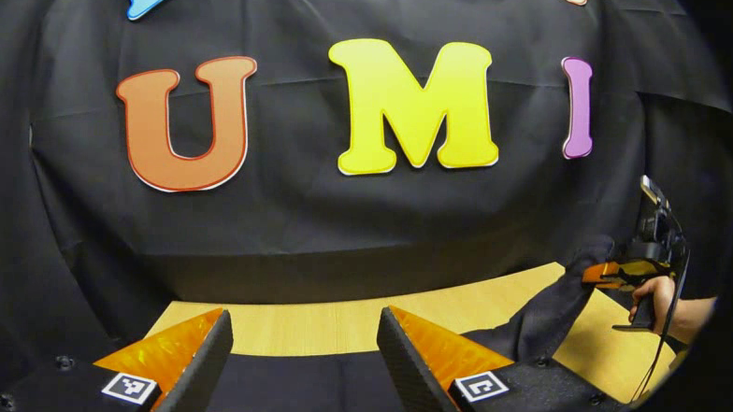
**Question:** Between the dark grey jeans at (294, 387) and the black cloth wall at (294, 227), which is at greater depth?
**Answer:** The black cloth wall.

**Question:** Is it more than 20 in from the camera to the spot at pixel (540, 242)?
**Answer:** Yes.

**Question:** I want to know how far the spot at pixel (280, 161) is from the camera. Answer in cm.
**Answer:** Around 54.6 cm.

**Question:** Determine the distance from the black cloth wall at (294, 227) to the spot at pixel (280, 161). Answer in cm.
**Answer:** Around 15.5 cm.

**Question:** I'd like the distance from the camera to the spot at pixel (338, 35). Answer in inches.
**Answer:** Around 19.8 in.

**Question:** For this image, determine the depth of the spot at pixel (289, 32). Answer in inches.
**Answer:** Around 19.0 in.

